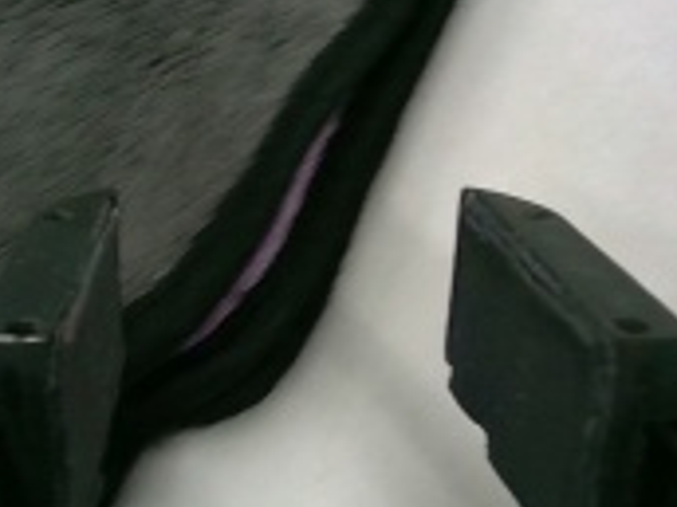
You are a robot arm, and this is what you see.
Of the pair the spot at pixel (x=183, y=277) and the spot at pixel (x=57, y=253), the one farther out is the spot at pixel (x=183, y=277).
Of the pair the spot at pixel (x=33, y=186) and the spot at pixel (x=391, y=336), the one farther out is the spot at pixel (x=33, y=186).
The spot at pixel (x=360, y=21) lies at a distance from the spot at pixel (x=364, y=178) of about 3.6 centimetres.
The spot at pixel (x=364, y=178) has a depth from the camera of 16.8 centimetres.
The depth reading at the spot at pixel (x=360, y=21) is 18.0 centimetres.
